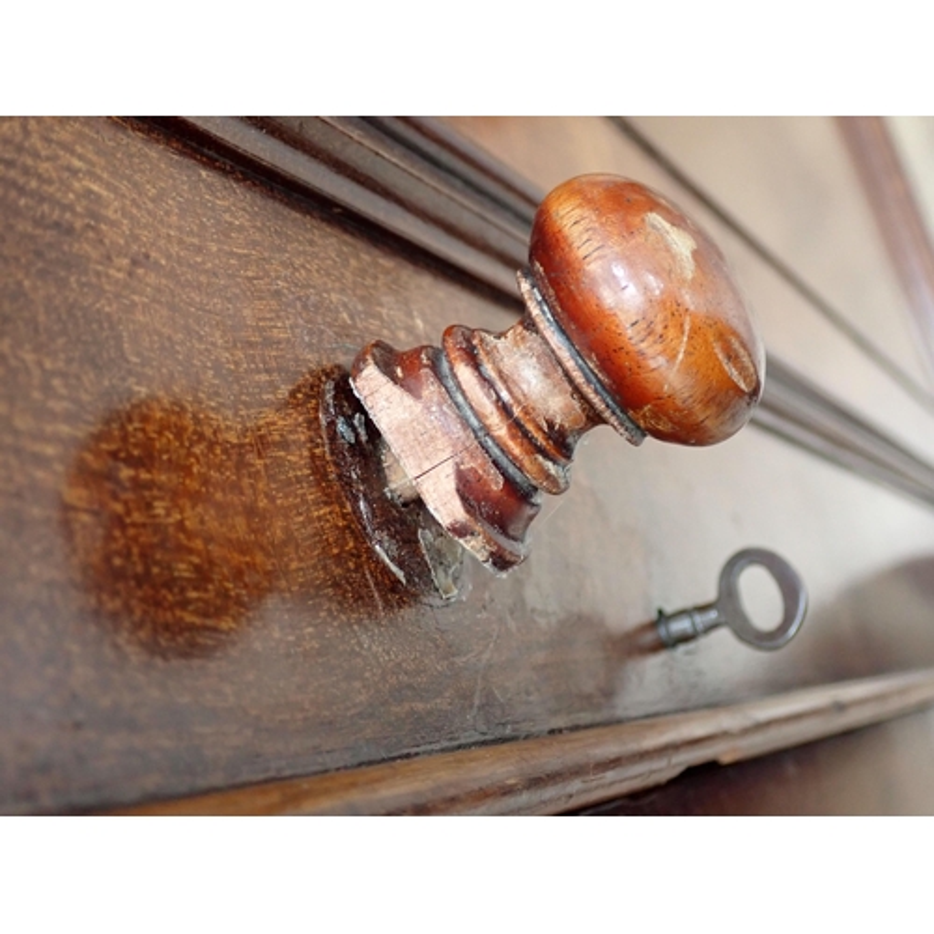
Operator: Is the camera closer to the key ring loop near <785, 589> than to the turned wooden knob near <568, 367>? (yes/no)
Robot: no
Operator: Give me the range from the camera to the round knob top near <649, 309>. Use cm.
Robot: 17.6 cm
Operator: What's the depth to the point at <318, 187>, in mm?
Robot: 208 mm
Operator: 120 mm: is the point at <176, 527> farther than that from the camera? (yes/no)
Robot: yes
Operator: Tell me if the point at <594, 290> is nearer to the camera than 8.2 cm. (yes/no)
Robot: no
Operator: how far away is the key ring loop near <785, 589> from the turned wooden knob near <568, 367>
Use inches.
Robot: 3.7 in
